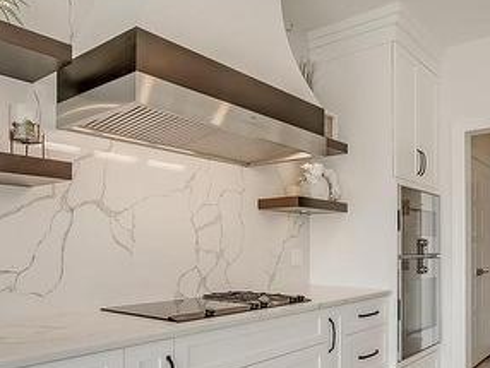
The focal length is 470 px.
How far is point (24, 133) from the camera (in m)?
1.602
